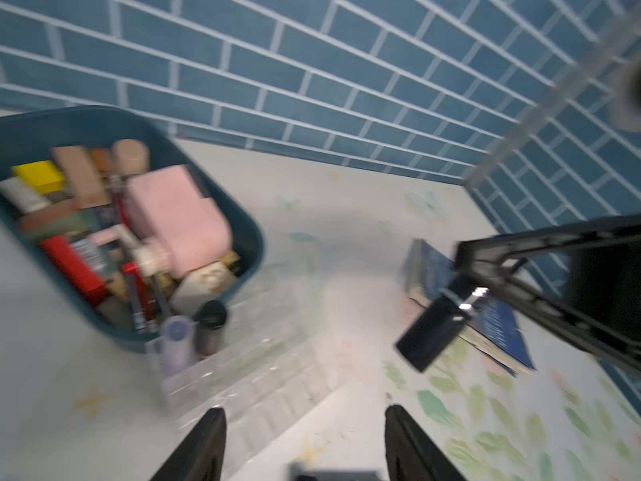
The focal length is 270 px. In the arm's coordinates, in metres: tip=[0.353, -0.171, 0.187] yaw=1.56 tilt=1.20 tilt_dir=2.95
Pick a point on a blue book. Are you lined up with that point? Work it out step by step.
Blue book: at (491, 333)
Going straight down, the gripper lands at: (216, 460)
Gap right in the picture ≈ 0.372 m
Gap up in the picture ≈ 0.156 m
Picture right, in the arm's axes = (cos(yaw), sin(yaw)) = (cos(1.56), sin(1.56)) = (0.011, 1.000)
Picture up, in the arm's axes = (-sin(yaw), cos(yaw)) = (-1.000, 0.011)
Move = gap right × picture right + gap up × picture up = 0.372 × (0.011, 1.000) + 0.156 × (-1.000, 0.011) = (-0.152, 0.374) m
New position = tip + move = (0.353, -0.171) + (-0.152, 0.374) = (0.201, 0.203) m
Length of the move = √((-0.152)² + 0.374²) = 0.404 m
Lined up (within 0.02 m)? 0.404 ≥ 0.02, so no
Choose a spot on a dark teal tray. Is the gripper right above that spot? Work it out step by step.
Dark teal tray: at (5, 142)
Going straight down, the gripper lands at: (216, 460)
Gap right in the picture ≈ -0.243 m
Gap up in the picture ≈ 0.214 m
Picture right, in the arm's axes = (cos(yaw), sin(yaw)) = (cos(1.56), sin(1.56)) = (0.011, 1.000)
Picture up, in the arm's axes = (-sin(yaw), cos(yaw)) = (-1.000, 0.011)
Move = gap right × picture right + gap up × picture up = -0.243 × (0.011, 1.000) + 0.214 × (-1.000, 0.011) = (-0.217, -0.241) m
New position = tip + move = (0.353, -0.171) + (-0.217, -0.241) = (0.136, -0.412) m
Length of the move = √((-0.217)² + (-0.241)²) = 0.324 m
Lined up (within 0.02 m)? 0.324 ≥ 0.02, so no
